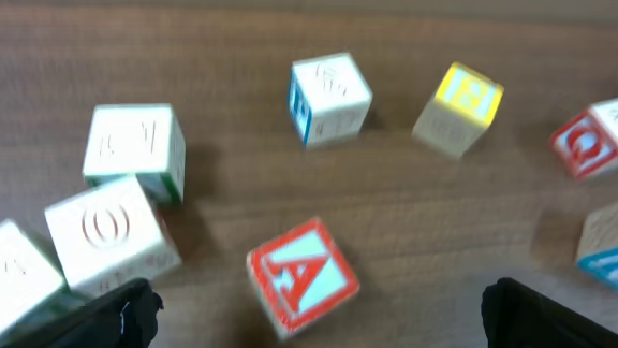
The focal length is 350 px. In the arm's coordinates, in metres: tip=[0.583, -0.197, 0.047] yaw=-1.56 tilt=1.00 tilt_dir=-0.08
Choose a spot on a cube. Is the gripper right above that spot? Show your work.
Cube: at (302, 275)
Going straight down, the gripper lands at: (309, 315)
Error right in the picture ≈ -0.003 m
Error up in the picture ≈ 0.014 m
Picture right, in the arm's axes = (cos(yaw), sin(yaw)) = (cos(-1.56), sin(-1.56)) = (0.011, -1.000)
Picture up, in the arm's axes = (-sin(yaw), cos(yaw)) = (1.000, 0.011)
Move = error right × picture right + error up × picture up = -0.003 × (0.011, -1.000) + 0.014 × (1.000, 0.011) = (0.014, 0.003) m
Goal = tip + move = (0.583, -0.197) + (0.014, 0.003) = (0.597, -0.194) m
Distance to move = √(0.014² + 0.003²) = 0.014 m
Lined up (within 0.02 m)? 0.014 < 0.02, so yes
